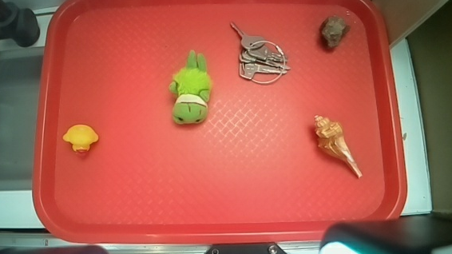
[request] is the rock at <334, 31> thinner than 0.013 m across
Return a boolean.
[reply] false
